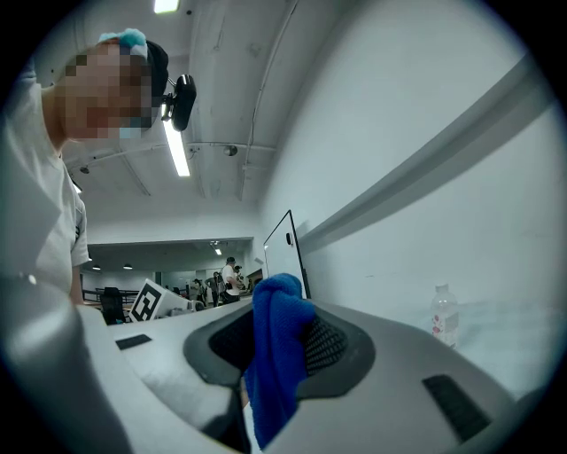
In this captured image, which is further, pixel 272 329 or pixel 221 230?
pixel 221 230

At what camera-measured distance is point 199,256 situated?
460.6 cm

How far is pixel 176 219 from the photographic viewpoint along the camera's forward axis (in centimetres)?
255.7

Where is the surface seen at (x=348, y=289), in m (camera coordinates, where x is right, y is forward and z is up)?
(0.547, 1.006, -0.481)

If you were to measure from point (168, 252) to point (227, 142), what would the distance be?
4.76 m

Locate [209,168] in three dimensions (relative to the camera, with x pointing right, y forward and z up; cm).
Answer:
(-140.9, 223.7, 120.9)

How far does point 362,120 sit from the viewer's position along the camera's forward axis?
0.60 m

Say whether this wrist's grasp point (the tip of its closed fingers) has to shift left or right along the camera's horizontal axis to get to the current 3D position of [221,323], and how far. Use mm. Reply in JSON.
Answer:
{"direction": "left", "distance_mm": 28}

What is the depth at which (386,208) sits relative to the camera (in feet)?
2.27

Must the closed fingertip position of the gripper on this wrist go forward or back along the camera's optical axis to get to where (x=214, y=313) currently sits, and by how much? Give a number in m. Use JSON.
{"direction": "back", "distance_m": 0.034}

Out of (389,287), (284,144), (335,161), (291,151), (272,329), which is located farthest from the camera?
(284,144)

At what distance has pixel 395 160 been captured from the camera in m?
0.49

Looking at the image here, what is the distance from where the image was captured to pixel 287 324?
68 mm

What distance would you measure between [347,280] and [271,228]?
63.38 inches

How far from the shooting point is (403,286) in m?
0.59

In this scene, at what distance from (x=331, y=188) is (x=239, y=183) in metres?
2.46

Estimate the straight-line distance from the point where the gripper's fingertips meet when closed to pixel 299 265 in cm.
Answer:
107.1

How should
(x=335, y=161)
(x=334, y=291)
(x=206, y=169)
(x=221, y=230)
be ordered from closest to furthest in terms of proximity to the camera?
(x=335, y=161), (x=334, y=291), (x=206, y=169), (x=221, y=230)

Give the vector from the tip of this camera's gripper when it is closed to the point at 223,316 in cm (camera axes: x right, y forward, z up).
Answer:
(-3.1, -3.4, 0.0)

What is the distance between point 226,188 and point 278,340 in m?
3.41

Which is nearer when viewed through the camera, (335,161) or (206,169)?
(335,161)

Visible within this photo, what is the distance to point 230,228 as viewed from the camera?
296.4 centimetres

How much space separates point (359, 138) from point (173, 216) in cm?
352.0

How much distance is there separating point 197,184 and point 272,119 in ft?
7.53

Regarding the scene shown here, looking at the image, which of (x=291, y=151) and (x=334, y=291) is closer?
(x=334, y=291)

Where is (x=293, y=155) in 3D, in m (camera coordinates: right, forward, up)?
(0.125, 1.455, 0.905)

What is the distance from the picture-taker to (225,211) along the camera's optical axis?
3.05 meters
